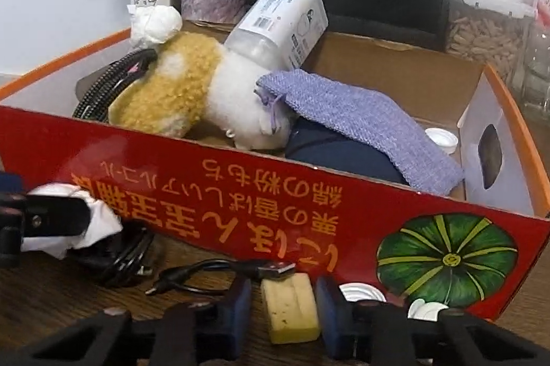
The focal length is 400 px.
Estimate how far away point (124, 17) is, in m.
0.702
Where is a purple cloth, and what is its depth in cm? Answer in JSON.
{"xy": [369, 117], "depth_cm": 23.7}
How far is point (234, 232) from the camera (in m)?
0.183
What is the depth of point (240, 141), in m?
0.277
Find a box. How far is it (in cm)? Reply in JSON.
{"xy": [467, 248], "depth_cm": 14.5}
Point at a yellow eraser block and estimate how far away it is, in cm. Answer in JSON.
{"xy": [287, 299], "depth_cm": 16.8}
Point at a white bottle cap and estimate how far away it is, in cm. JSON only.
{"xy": [449, 138], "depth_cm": 30.8}
